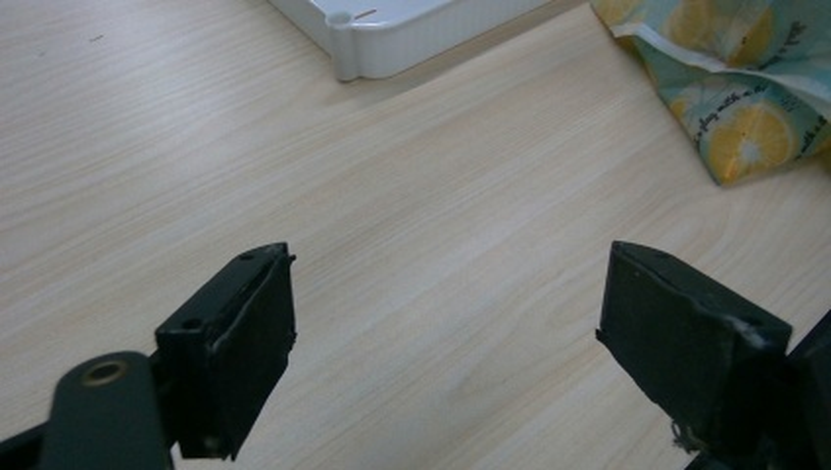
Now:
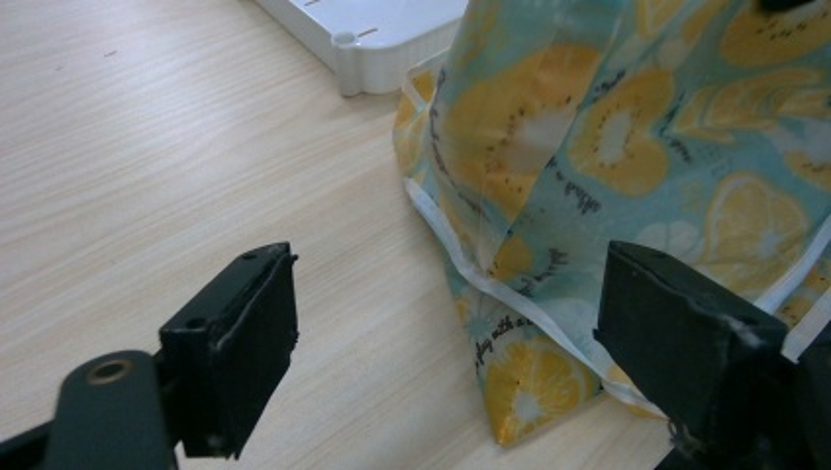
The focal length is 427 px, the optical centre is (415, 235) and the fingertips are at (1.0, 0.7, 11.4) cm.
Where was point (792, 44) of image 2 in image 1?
out of view
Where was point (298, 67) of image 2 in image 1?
[293, 51]
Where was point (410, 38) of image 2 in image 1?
[410, 18]
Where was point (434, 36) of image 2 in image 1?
[434, 16]
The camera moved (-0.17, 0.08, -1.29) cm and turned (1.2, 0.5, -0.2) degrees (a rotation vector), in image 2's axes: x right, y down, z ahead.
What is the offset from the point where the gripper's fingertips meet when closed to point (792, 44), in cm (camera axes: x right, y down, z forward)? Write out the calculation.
Match in image 1: out of view, so can't triangulate
Estimated depth ~ 16.2 cm
Right of the camera = (x - centre x) * depth / focal length = (792 - 415) * 16.2 / 427 = 14.3 cm
Down from the camera = (y - centre y) * depth / focal length = (44 - 235) * 16.2 / 427 = -7.2 cm
Offset = (right, down, depth) - fingertips = (14.3, -7.2, 16.2) - (1.0, 0.7, 11.4) = (13.3, -7.9, 4.8) cm
Between the fingers? no
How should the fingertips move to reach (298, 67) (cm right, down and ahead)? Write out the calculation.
Match in image 1: (293, 51)
Lens distortion: small
Without the rotation = (293, 51) rotated by (-1.2, -0.5, 0.2) degrees = (291, 61)
Disparity in x = 291 - 298 = -7 px, too small to triangulate
Estimated depth ~ 29.6 cm
Right of the camera = (x - centre x) * depth / focal length = (298 - 415) * 29.6 / 427 = -8.1 cm
Down from the camera = (y - centre y) * depth / focal length = (67 - 235) * 29.6 / 427 = -11.6 cm
Offset = (right, down, depth) - fingertips = (-8.1, -11.6, 29.6) - (1.0, 0.7, 11.4) = (-9.1, -12.3, 18.2) cm
Between the fingers? no
